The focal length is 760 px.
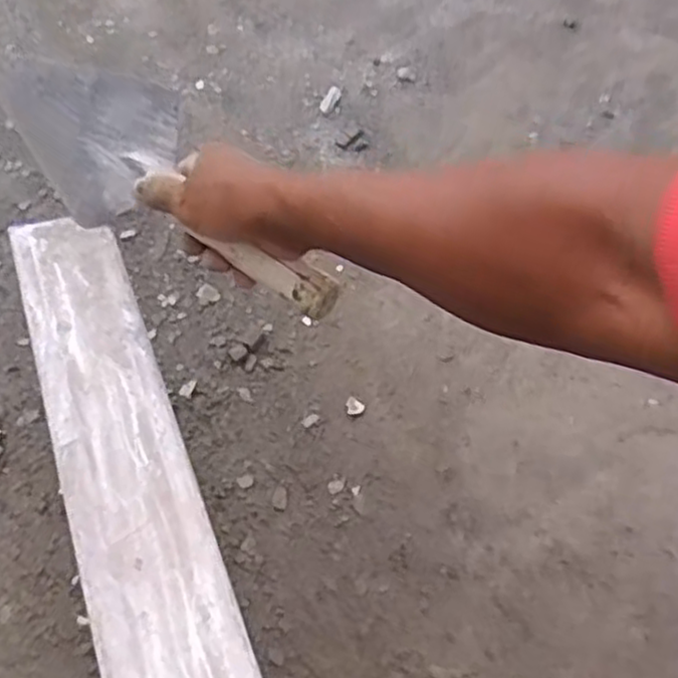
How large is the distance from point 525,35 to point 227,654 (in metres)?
0.955

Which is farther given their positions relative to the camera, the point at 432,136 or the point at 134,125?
the point at 432,136

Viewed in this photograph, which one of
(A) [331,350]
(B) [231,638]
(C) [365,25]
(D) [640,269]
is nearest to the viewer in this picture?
(D) [640,269]

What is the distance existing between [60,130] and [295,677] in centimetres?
49.2

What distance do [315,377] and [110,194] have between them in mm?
310

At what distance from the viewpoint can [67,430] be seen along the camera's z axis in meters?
0.503

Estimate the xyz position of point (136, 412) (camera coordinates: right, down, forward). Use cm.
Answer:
(-13.4, 4.8, 51.5)

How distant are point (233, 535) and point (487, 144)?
2.087 feet

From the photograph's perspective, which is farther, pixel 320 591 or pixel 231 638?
pixel 320 591

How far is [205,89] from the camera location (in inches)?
45.98

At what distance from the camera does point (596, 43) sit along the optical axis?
44.16 inches

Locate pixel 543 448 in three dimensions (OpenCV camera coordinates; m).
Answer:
(0.204, 0.109, 0.755)

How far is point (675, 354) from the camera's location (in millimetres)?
288

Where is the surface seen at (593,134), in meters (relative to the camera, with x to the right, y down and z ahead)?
(0.343, -0.277, 1.005)

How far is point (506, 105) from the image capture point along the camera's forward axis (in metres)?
1.051

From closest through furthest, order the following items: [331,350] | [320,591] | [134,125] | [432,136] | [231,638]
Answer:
1. [231,638]
2. [134,125]
3. [320,591]
4. [331,350]
5. [432,136]

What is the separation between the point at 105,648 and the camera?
1.383 ft

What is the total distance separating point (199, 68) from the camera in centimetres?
120.0

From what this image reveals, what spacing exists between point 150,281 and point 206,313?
9.3 centimetres

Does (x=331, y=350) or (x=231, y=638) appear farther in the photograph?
(x=331, y=350)

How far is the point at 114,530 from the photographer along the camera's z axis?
460mm

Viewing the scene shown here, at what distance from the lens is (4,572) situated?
0.742 m

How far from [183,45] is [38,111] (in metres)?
0.687
